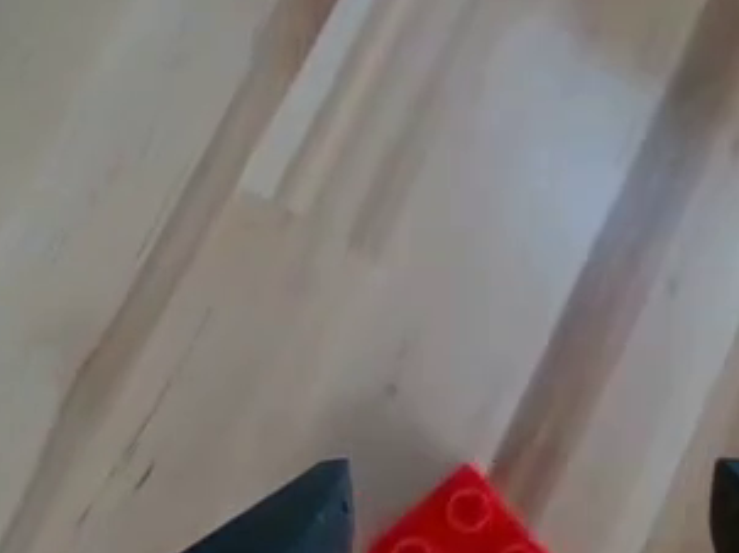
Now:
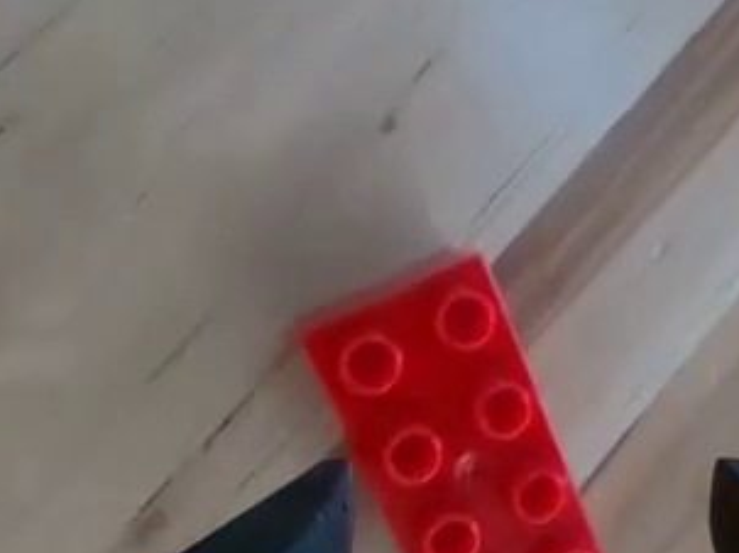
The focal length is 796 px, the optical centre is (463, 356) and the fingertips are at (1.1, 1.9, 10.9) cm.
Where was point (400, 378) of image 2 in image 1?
out of view
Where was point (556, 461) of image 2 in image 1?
out of view
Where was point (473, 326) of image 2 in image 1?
[477, 513]
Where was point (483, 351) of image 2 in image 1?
[487, 528]
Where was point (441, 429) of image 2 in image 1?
out of view
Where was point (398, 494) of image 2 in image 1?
out of view
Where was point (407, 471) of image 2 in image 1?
out of view
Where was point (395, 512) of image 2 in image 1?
out of view
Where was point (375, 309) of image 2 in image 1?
[404, 521]
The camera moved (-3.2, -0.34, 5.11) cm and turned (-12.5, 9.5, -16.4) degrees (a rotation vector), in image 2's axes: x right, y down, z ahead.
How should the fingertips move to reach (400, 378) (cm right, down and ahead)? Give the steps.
Match in image 1: out of view, so can't triangulate
Depth ~ 12.4 cm
Right of the camera = (x - centre x) * depth / focal length = (400 - 463) * 12.4 / 796 = -1.0 cm
Down from the camera = (y - centre y) * depth / focal length = (378 - 356) * 12.4 / 796 = 0.3 cm
Offset = (right, down, depth) - fingertips = (-1.0, 0.3, 12.4) - (1.1, 1.9, 10.9) = (-2.1, -1.6, 1.5) cm
Between the fingers? no
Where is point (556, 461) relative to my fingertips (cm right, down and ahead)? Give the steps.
Match in image 1: out of view, so can't triangulate
Depth ~ 13.5 cm
Right of the camera = (x - centre x) * depth / focal length = (556 - 463) * 13.5 / 796 = 1.6 cm
Down from the camera = (y - centre y) * depth / focal length = (461 - 356) * 13.5 / 796 = 1.8 cm
Offset = (right, down, depth) - fingertips = (1.6, 1.8, 13.5) - (1.1, 1.9, 10.9) = (0.5, -0.1, 2.6) cm
Between the fingers? no
